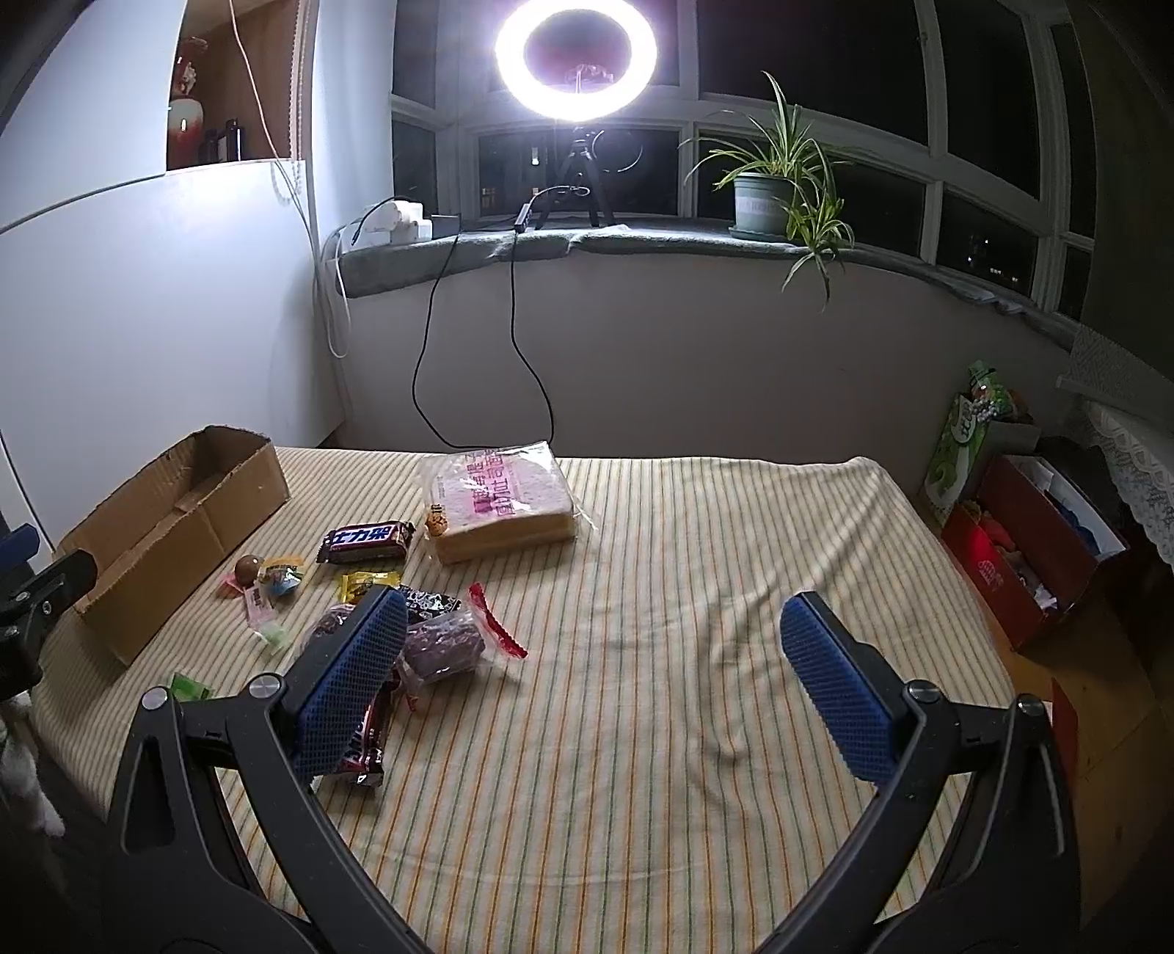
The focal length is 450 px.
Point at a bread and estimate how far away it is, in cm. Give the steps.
Position in the image: (491, 501)
Edges: (425, 514), (566, 485)
Span in pixels = sqrt((566 - 425)**2 + (514 - 485)**2) = 144 px
Real span ~ 10.7 cm
Depth = focal length * real span / span in pixels = 450 * 10.7 / 144 = 33.4 cm
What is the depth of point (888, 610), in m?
0.25
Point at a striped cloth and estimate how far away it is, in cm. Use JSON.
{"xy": [646, 783], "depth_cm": 17.8}
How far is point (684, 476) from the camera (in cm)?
40.2
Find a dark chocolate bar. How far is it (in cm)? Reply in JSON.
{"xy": [365, 541], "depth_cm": 30.4}
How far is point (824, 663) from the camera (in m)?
0.08
